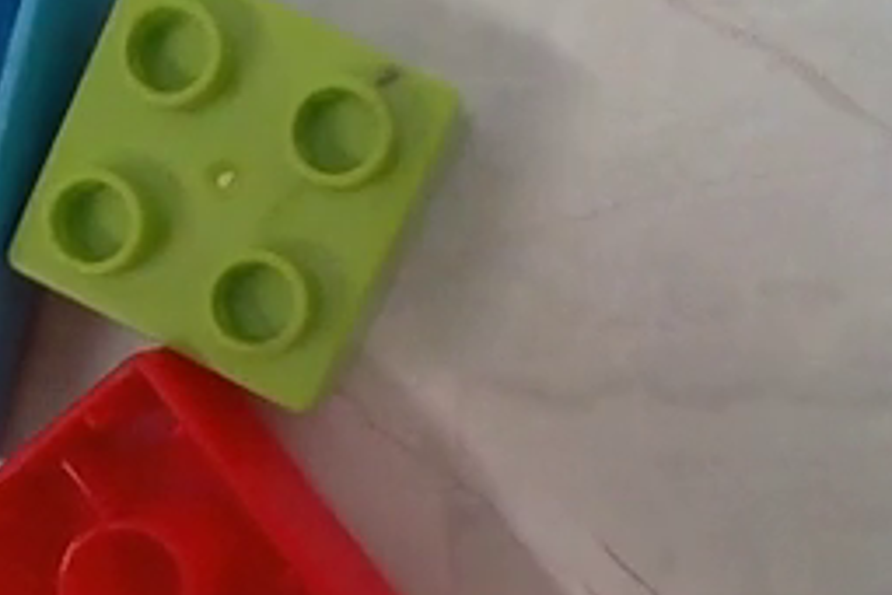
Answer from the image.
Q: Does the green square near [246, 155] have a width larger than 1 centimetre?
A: Yes.
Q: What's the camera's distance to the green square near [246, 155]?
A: 12.1 centimetres.
